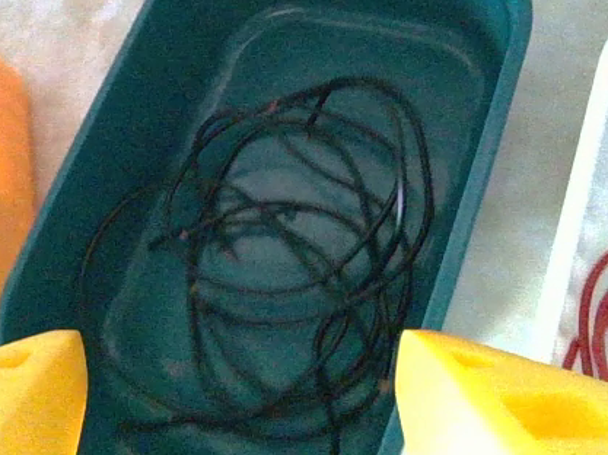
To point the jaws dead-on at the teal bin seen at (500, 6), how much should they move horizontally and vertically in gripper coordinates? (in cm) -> Right: 10.2 cm, up: 2.4 cm
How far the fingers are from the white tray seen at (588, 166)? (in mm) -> 134 mm
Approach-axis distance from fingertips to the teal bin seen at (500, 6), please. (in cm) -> 15.3 cm
